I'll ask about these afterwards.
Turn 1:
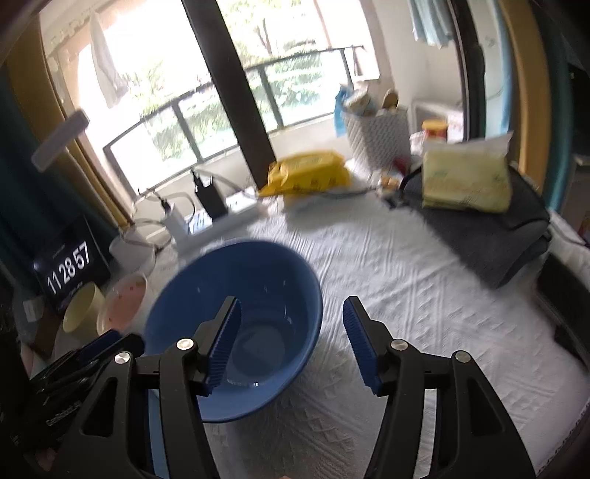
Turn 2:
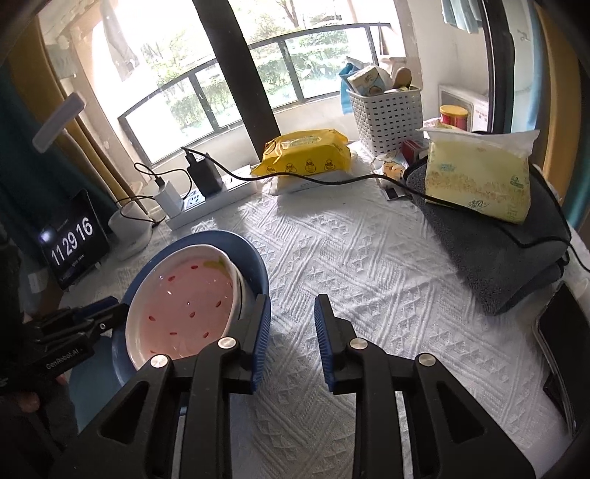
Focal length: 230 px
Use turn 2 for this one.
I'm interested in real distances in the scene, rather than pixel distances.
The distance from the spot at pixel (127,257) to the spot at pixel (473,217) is 0.570m.
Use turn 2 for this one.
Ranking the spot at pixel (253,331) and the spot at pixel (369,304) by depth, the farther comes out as the spot at pixel (369,304).
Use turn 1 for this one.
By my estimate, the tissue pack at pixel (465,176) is 0.193m from the camera.
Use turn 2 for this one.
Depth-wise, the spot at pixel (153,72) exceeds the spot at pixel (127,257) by 0.802m.
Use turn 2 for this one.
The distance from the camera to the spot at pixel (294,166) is 0.315m.
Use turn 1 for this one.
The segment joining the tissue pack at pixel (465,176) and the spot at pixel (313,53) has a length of 1.946m.
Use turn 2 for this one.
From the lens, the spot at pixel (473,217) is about 0.180m away.
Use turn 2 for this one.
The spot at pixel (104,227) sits 0.416m from the camera.
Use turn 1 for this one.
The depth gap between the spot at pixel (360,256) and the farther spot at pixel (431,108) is 1.174m.
